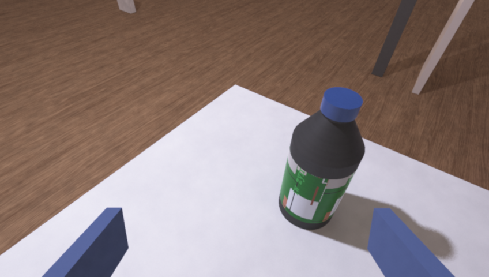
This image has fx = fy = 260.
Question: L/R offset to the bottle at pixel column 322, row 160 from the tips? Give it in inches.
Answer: Around 2.5 inches right.

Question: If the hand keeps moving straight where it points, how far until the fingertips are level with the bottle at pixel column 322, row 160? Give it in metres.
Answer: Looks like 0.103 metres.

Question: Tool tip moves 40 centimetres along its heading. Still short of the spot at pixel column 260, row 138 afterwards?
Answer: No

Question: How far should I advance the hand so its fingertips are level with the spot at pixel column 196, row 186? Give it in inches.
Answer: Roughly 7.7 inches ahead of the tips.

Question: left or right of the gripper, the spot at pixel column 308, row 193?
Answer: Right, as far as I can tell.

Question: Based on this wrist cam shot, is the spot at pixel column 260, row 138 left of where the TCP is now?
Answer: No

